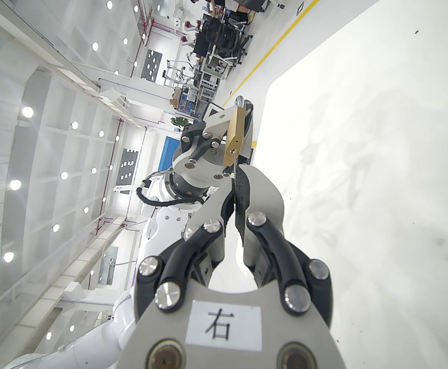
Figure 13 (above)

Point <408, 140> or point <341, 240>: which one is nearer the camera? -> Point <408, 140> is the nearer one.
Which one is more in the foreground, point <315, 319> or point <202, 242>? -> Point <315, 319> is nearer the lens.
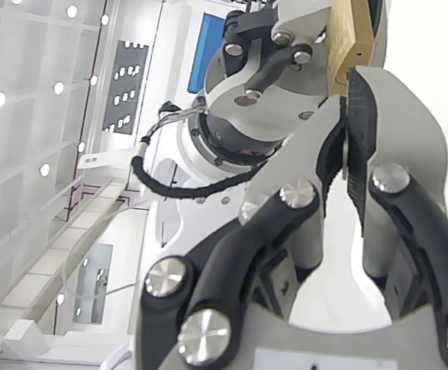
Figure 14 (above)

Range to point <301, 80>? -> Point <301, 80> sits about 20.5 centimetres away.
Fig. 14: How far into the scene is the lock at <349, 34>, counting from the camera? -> 15.0 centimetres from the camera.
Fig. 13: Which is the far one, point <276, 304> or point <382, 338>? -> That would be point <382, 338>.
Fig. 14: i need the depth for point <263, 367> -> Roughly 7.7 centimetres.
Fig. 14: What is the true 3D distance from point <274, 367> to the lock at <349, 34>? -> approx 13.2 centimetres
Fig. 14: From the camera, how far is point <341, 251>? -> Approximately 252.2 centimetres.
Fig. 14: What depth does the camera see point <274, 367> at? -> Roughly 7.7 centimetres from the viewpoint.
